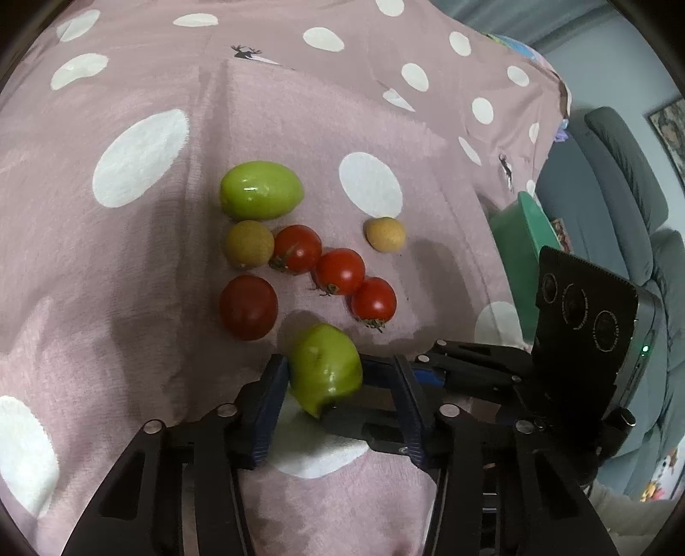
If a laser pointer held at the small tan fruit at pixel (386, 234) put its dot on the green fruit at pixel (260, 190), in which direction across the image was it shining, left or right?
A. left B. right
A
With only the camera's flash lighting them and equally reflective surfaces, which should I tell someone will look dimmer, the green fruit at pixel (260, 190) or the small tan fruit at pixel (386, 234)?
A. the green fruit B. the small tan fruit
B
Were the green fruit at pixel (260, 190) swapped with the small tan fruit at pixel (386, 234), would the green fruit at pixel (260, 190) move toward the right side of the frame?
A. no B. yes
B
